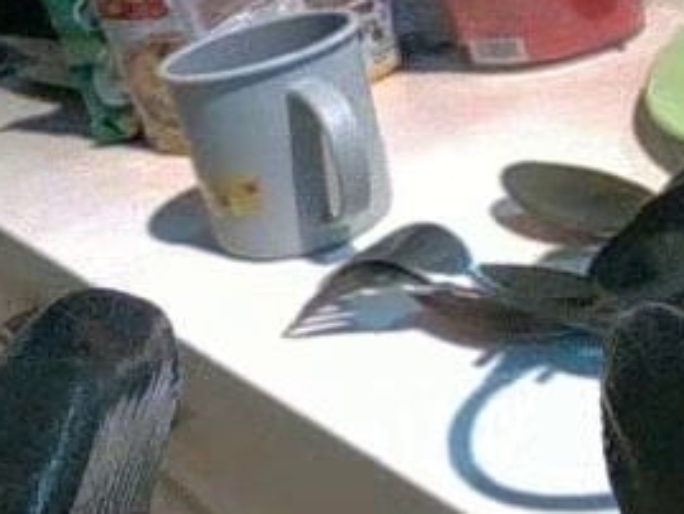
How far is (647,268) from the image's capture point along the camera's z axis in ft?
0.888

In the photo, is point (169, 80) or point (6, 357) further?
point (169, 80)

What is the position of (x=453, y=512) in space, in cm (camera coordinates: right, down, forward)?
(2.7, 6.3, 25.8)

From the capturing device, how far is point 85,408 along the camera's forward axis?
75 mm

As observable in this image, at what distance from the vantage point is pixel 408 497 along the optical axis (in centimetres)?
27.4

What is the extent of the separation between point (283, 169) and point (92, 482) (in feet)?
1.064

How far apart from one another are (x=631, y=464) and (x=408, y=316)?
249mm

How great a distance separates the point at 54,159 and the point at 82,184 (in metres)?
0.071

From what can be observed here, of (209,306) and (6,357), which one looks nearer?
(6,357)

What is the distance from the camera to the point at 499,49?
54.9 cm

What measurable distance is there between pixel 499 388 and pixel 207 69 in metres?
0.206

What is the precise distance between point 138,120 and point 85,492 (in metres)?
0.541

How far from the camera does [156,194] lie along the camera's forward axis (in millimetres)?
521

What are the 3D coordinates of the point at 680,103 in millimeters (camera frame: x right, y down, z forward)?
(138, -63, 428)

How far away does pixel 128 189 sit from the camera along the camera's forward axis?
537mm

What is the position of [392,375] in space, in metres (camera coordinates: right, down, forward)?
(0.015, 0.036, 0.316)

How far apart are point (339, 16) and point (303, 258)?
10.2 cm

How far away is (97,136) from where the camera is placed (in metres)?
0.626

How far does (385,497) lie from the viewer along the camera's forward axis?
0.942ft

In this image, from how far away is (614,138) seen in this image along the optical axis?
0.439 meters
